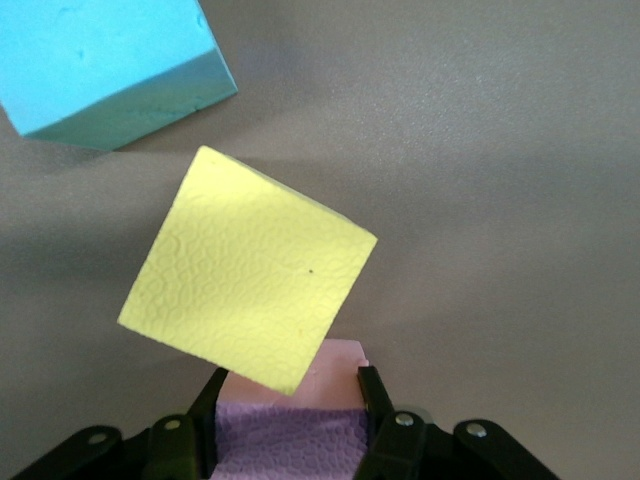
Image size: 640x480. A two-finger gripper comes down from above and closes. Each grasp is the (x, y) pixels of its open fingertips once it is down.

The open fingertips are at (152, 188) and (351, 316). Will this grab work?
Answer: Yes

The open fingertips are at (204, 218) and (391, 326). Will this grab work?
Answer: No

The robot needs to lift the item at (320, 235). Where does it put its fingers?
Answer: [[154, 209], [351, 304]]

